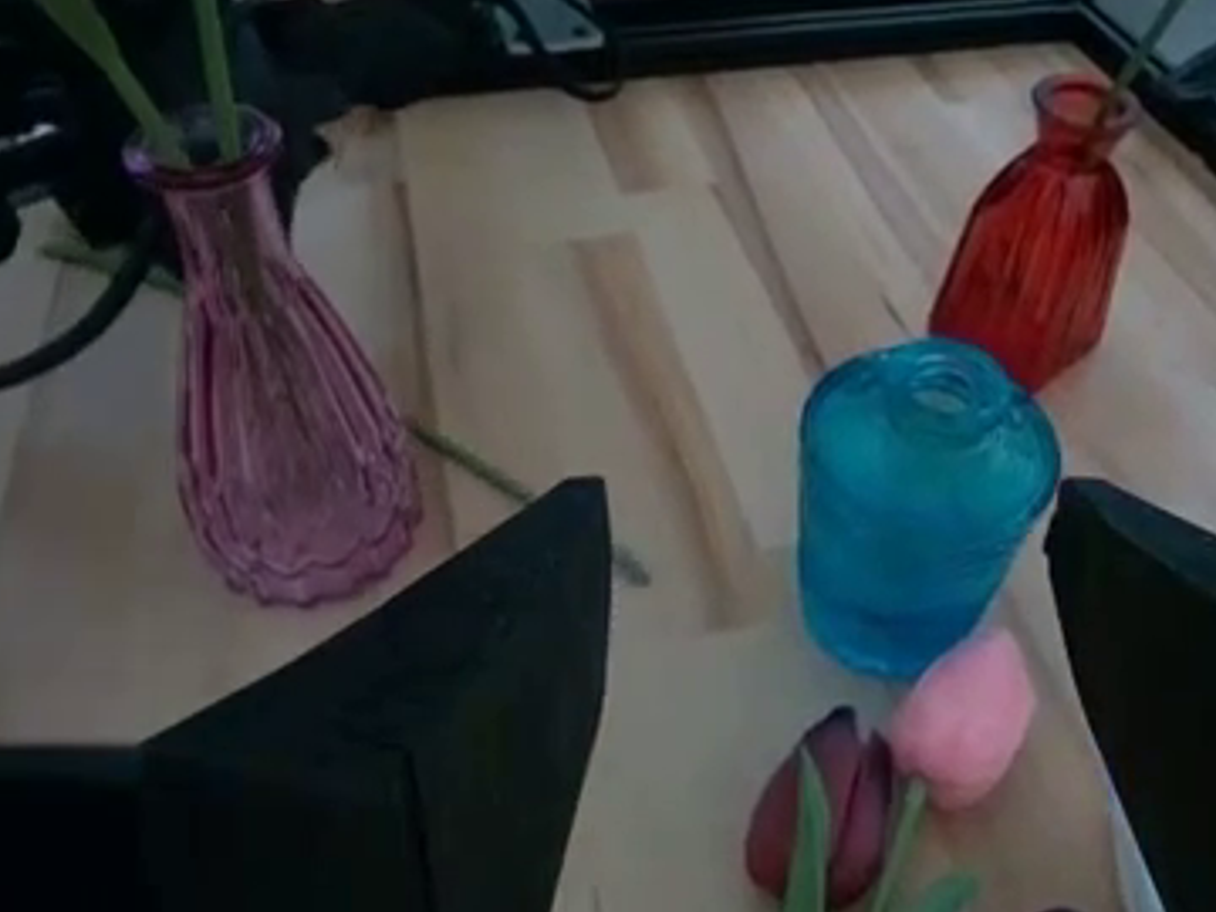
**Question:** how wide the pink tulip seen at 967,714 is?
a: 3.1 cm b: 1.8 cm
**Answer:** a

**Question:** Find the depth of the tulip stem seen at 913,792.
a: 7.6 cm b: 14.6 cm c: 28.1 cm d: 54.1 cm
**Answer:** c

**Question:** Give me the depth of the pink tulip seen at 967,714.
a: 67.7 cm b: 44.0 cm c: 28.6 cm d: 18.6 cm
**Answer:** c

